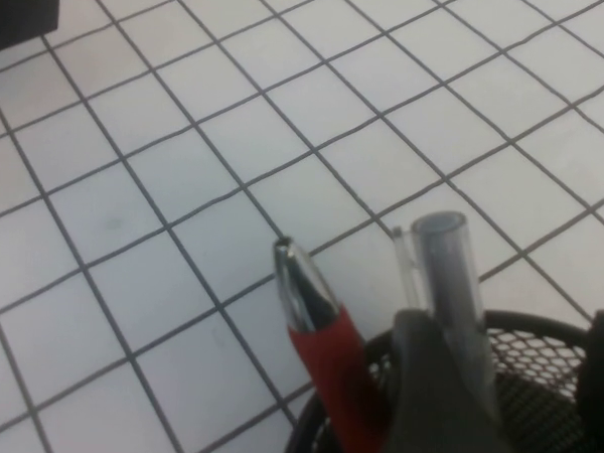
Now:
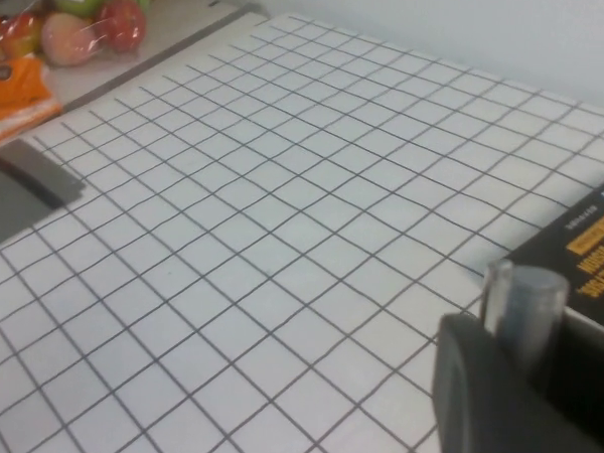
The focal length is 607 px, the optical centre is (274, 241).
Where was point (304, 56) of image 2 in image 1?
out of view
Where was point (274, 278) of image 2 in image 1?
out of view
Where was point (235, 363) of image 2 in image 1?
[388, 35]
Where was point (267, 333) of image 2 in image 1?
[435, 5]
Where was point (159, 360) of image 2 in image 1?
[280, 17]
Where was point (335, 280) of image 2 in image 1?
out of view
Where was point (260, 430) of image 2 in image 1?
[423, 116]
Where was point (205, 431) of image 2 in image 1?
[345, 107]
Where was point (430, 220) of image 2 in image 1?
out of view
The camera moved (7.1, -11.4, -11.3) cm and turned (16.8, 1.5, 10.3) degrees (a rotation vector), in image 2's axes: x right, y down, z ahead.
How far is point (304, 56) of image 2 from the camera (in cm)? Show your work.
Same point in image 1: out of view, so can't triangulate
Depth ≈ 85.5 cm
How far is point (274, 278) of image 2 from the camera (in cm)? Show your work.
Same point in image 1: out of view, so can't triangulate
Depth ≈ 53.1 cm
